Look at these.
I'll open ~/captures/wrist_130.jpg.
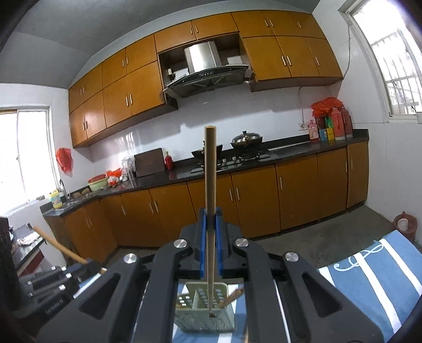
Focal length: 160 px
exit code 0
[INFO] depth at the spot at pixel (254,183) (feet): 4.3
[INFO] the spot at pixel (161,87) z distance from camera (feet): 4.7
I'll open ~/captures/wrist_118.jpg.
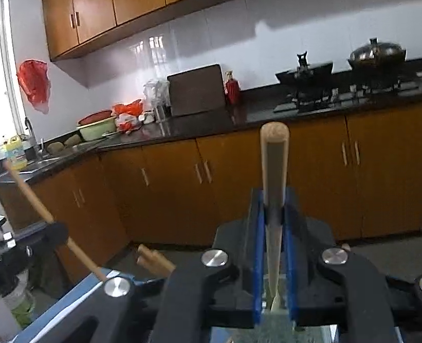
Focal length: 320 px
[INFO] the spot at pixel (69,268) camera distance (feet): 5.6
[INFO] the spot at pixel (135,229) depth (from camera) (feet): 7.0
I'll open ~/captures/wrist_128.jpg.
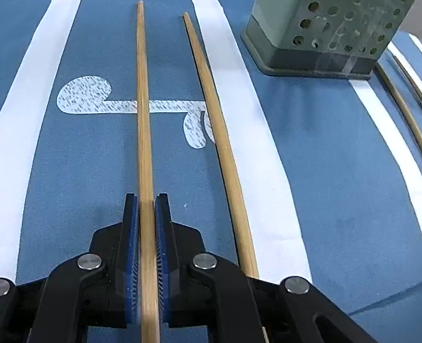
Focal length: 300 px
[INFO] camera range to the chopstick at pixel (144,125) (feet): 0.5
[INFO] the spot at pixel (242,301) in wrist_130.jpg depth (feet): 1.0
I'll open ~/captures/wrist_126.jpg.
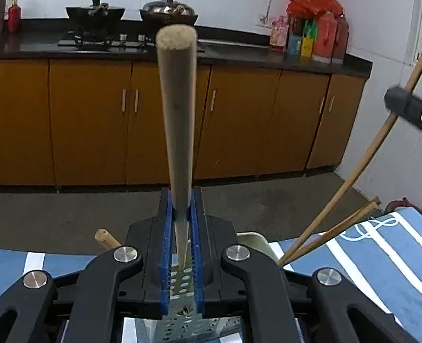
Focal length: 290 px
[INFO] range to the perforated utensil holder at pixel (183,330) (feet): 1.0
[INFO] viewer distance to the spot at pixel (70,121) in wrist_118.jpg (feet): 8.1
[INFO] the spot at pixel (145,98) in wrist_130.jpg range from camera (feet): 4.8
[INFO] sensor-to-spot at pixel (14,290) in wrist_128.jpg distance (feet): 0.2
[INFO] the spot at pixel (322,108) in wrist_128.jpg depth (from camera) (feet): 0.7
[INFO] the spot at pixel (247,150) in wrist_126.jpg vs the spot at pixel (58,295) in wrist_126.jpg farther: spot at pixel (247,150) in wrist_126.jpg
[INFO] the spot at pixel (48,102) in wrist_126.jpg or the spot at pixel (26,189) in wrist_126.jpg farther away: spot at pixel (26,189) in wrist_126.jpg
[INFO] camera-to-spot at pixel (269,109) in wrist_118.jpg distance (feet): 5.4
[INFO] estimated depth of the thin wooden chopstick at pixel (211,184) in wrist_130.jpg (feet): 0.3
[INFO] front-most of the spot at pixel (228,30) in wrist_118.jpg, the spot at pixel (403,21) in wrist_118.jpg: spot at pixel (403,21) in wrist_118.jpg
